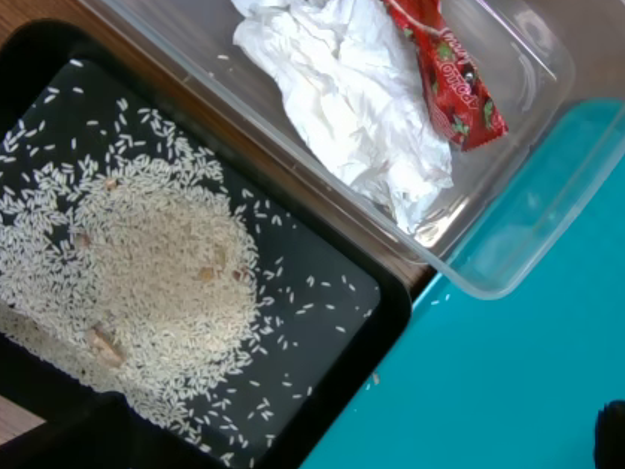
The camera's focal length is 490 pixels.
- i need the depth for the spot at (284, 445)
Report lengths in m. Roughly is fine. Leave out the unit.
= 0.34
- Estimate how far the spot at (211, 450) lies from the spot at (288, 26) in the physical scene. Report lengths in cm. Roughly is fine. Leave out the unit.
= 28
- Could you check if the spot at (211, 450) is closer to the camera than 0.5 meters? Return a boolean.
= true
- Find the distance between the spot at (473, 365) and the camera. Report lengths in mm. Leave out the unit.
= 350
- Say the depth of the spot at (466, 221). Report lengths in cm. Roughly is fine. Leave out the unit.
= 33
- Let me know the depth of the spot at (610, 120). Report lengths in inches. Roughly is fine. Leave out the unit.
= 10
